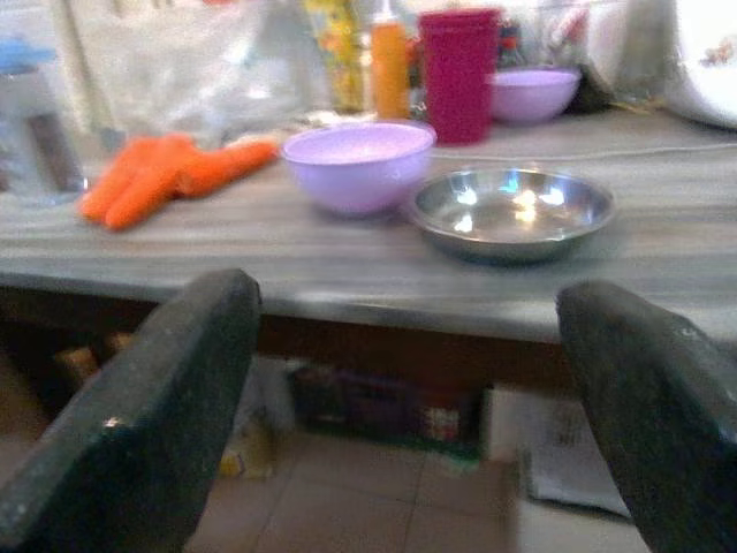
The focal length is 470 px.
(1) what is distance of the point at (169, 158) to the camera
Solution: 53.8 centimetres
(2) Estimate the camera's range to the point at (523, 226).
Solution: 38.3 centimetres
(3) Where along the depth axis is the steel bowl at (509, 210), counting from the camera?
Solution: 39.6 centimetres
(4) Checking: how far is the point at (147, 123) from my camera right now?
Solution: 73.0 centimetres
(5) How far are the point at (147, 123) and the point at (523, 226) from each other?
Solution: 62.0 centimetres
